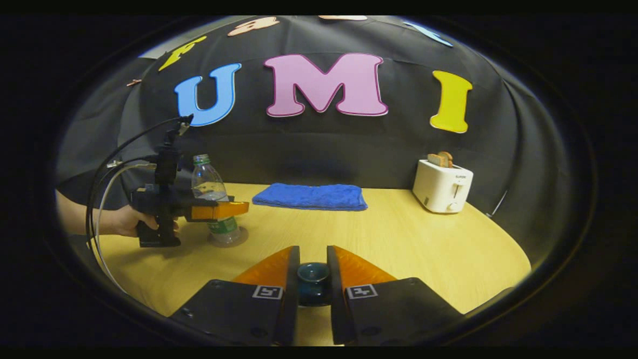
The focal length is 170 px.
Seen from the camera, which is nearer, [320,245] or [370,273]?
[370,273]

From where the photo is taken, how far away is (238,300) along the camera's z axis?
0.046 m

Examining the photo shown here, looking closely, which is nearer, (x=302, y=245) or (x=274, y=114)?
(x=302, y=245)

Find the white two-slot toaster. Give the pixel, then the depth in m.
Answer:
[442, 189], 0.348 m

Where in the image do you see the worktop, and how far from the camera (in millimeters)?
(397, 240), 305 millimeters

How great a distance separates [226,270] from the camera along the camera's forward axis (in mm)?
212

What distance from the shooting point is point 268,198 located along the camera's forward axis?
49.8 cm

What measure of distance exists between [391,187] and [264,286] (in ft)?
1.966

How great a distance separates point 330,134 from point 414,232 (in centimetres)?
40.2

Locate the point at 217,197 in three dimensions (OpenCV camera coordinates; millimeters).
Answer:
(-183, 32, 251)

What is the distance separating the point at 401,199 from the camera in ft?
1.670

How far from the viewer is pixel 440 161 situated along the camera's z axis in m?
0.379

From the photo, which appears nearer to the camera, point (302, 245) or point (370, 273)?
point (370, 273)

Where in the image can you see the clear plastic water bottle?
[208,180]

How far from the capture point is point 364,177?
57.3 centimetres

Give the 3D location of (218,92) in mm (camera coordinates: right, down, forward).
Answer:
(-363, -384, 420)

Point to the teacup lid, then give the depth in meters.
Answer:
(312,274), 0.097 meters

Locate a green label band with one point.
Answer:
[224, 224]

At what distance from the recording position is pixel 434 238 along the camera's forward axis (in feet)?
0.941

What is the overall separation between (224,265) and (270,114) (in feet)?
1.612

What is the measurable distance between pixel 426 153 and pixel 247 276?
0.613 m

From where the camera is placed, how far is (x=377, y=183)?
578mm
